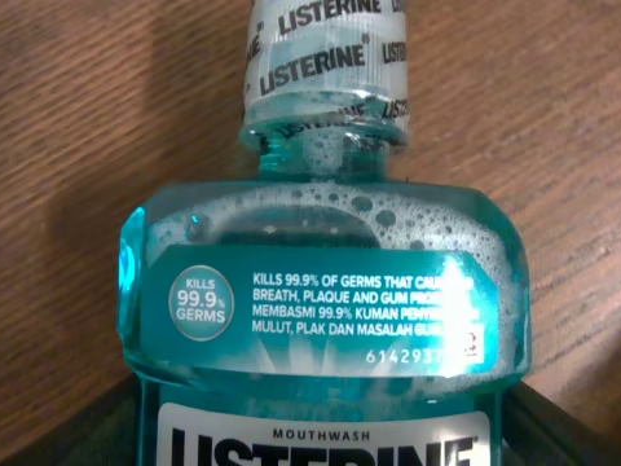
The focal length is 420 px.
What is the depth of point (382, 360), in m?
0.062
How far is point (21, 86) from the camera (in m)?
0.110
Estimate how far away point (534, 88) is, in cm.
10.6
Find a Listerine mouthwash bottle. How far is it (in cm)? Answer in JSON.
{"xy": [322, 315], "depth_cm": 6.2}
